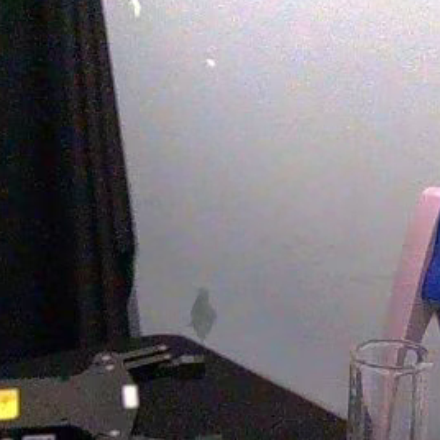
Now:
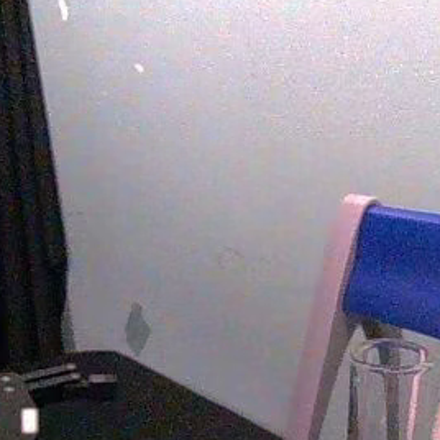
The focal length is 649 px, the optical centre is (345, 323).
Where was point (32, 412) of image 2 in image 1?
[132, 389]
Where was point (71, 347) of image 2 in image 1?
[136, 330]
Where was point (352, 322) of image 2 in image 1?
[429, 309]
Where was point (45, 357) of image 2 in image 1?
[113, 339]
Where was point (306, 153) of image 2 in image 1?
[376, 145]
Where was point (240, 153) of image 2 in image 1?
[310, 145]
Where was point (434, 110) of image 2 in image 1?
out of view
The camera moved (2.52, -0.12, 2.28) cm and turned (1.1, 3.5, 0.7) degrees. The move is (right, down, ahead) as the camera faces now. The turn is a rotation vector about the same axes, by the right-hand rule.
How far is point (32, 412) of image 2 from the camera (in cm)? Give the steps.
Same point in image 1: (132, 389)
Lens distortion: small
Corrected for the turn = (132, 389) rotated by (-1.1, -3.5, -0.7) degrees = (88, 406)
Shift in x = 88 − 32 = 56 px
Pixels from centre = 88 − 345 = -257 px
Depth = (focal length × move right − pixels from centre × move ahead) ÷ shift = (649 × 2.52 − (-257) × 2.28) ÷ 56 = (1635.48 − (-585.96)) ÷ 56 = 2221.44 ÷ 56 = 39.7 cm
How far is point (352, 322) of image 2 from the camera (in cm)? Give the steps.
Same point in image 1: (429, 309)
Lens distortion: small
Corrected for the turn = (429, 309) rotated by (-1.1, -3.5, -0.7) degrees = (389, 321)
Shift in x = 389 − 352 = 37 px
Pixels from centre = 389 − 345 = 44 px
Depth = (focal length × move right − pixels from centre × move ahead) ÷ shift = (649 × 2.52 − 44 × 2.28) ÷ 37 = (1635.48 − 100.32) ÷ 37 = 1535.16 ÷ 37 = 41.5 cm
